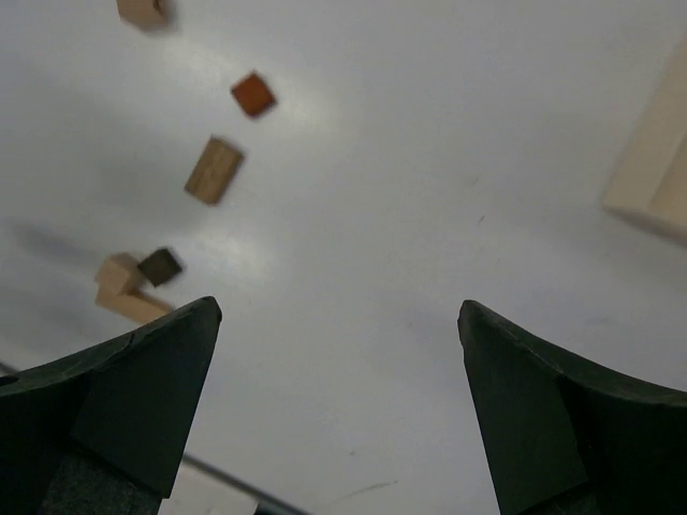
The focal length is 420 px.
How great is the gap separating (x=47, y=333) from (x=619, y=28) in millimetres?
639

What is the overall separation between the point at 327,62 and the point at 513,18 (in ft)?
0.551

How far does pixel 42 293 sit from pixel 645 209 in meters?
0.581

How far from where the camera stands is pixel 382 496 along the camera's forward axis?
456 mm

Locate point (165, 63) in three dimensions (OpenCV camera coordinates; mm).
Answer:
(-178, -183, 399)

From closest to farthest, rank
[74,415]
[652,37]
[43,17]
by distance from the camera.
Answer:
[74,415] < [652,37] < [43,17]

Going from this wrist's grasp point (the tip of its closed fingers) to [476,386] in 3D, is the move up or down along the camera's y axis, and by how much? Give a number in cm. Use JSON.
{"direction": "down", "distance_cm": 2.2}

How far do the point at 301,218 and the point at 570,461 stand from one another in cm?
35.9

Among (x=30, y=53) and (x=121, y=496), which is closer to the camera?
(x=121, y=496)

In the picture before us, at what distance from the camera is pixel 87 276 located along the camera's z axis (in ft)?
1.451

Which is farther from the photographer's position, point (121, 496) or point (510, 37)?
point (510, 37)

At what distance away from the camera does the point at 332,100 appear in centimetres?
39.2

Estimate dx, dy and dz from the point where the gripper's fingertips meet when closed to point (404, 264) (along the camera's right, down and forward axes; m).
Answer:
(0.056, -0.010, 0.263)

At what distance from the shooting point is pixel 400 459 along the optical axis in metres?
0.447

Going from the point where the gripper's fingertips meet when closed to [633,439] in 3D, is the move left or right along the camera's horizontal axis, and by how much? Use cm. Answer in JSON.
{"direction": "right", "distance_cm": 4.3}

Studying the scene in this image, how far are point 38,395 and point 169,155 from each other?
0.390 meters

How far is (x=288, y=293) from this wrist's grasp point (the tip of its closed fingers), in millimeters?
284

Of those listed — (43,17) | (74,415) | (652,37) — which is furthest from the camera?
(43,17)

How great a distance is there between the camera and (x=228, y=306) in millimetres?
434

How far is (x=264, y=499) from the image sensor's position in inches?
18.49

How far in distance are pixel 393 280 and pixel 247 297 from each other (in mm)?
149

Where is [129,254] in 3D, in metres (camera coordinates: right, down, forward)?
(-0.230, 0.000, 0.433)

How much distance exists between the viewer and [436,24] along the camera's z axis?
373 millimetres

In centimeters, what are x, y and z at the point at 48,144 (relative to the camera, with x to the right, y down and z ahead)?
(-30.7, -11.2, 42.2)

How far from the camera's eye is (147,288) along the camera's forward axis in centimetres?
43.8

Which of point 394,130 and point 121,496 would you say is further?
point 394,130

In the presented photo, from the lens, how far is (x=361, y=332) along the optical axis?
0.427 m
